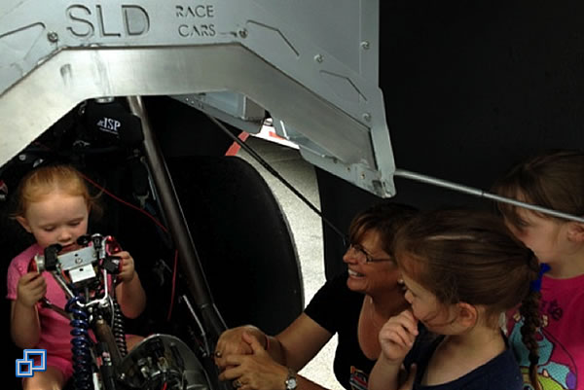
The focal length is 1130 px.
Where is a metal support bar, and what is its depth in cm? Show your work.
Pixel: (178, 225)
Edges: (133, 96), (215, 339)
Apparent span = √((215 - 133)² + (339 - 96)²) = 256 px
Real span ≈ 76.7 cm
Depth = focal length × real span / apparent span = 1130 × 76.7 / 256 = 338.6 cm
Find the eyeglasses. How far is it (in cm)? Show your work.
Pixel: (364, 254)
Edges: (346, 248), (390, 261)
Apparent span = √((390 - 346)² + (261 - 248)²) = 46 px
Real span ≈ 10.5 cm
Depth = focal length × real span / apparent span = 1130 × 10.5 / 46 = 257.9 cm
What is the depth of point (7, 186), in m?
3.321
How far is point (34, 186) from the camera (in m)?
2.940
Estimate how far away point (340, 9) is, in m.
2.194
